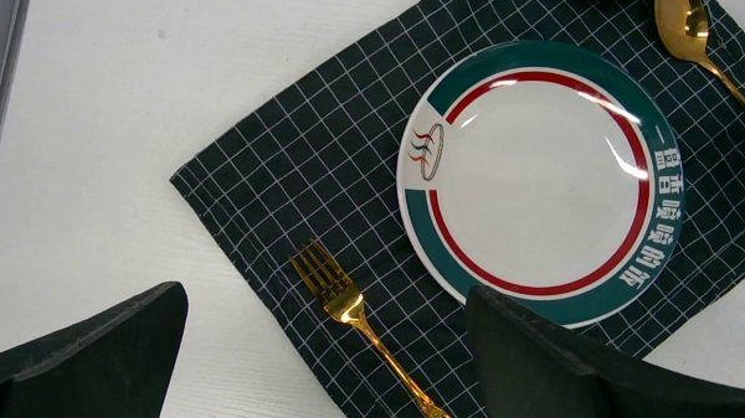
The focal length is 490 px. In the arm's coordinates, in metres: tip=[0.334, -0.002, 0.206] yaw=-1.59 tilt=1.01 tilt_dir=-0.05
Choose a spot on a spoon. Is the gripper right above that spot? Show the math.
Spoon: pixel (681, 19)
Spot straight below the gripper: (323, 298)
Gap right in the image ~ 0.252 m
Gap up in the image ~ 0.200 m
Image right, in the arm's axes = (cos(yaw), sin(yaw)) = (cos(-1.59), sin(-1.59)) = (-0.019, -1.000)
Image up, in the arm's axes = (-sin(yaw), cos(yaw)) = (1.000, -0.019)
Move = gap right * image right + gap up * image up = 0.252 * (-0.019, -1.000) + 0.200 * (1.000, -0.019) = (0.195, -0.256) m
Target = tip + move = (0.334, -0.002) + (0.195, -0.256) = (0.529, -0.258) m
Length of the move = sqrt(0.195**2 + (-0.256)**2) = 0.322 m
Lined up (within 0.02 m)? 0.322 >= 0.02, so no
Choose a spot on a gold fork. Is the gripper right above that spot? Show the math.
Gold fork: pixel (337, 292)
Spot straight below the gripper: (323, 298)
Gap right in the image ~ 0.010 m
Gap up in the image ~ 0.004 m
Image right, in the arm's axes = (cos(yaw), sin(yaw)) = (cos(-1.59), sin(-1.59)) = (-0.019, -1.000)
Image up, in the arm's axes = (-sin(yaw), cos(yaw)) = (1.000, -0.019)
Move = gap right * image right + gap up * image up = 0.010 * (-0.019, -1.000) + 0.004 * (1.000, -0.019) = (0.004, -0.010) m
Target = tip + move = (0.334, -0.002) + (0.004, -0.010) = (0.338, -0.012) m
Length of the move = sqrt(0.004**2 + (-0.010)**2) = 0.011 m
Lined up (within 0.02 m)? 0.011 < 0.02, so yes
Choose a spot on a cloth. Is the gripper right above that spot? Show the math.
Cloth: pixel (303, 169)
Spot straight below the gripper: (323, 298)
Gap right in the image ~ -0.015 m
Gap up in the image ~ 0.091 m
Image right, in the arm's axes = (cos(yaw), sin(yaw)) = (cos(-1.59), sin(-1.59)) = (-0.019, -1.000)
Image up, in the arm's axes = (-sin(yaw), cos(yaw)) = (1.000, -0.019)
Move = gap right * image right + gap up * image up = -0.015 * (-0.019, -1.000) + 0.091 * (1.000, -0.019) = (0.091, 0.013) m
Target = tip + move = (0.334, -0.002) + (0.091, 0.013) = (0.425, 0.011) m
Length of the move = sqrt(0.091**2 + 0.013**2) = 0.092 m
Lined up (within 0.02 m)? 0.092 >= 0.02, so no
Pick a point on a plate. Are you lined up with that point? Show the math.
Plate: pixel (540, 171)
Spot straight below the gripper: (323, 298)
Gap right in the image ~ 0.153 m
Gap up in the image ~ 0.090 m
Image right, in the arm's axes = (cos(yaw), sin(yaw)) = (cos(-1.59), sin(-1.59)) = (-0.019, -1.000)
Image up, in the arm's axes = (-sin(yaw), cos(yaw)) = (1.000, -0.019)
Move = gap right * image right + gap up * image up = 0.153 * (-0.019, -1.000) + 0.090 * (1.000, -0.019) = (0.087, -0.155) m
Target = tip + move = (0.334, -0.002) + (0.087, -0.155) = (0.421, -0.157) m
Length of the move = sqrt(0.087**2 + (-0.155)**2) = 0.178 m
Lined up (within 0.02 m)? 0.178 >= 0.02, so no
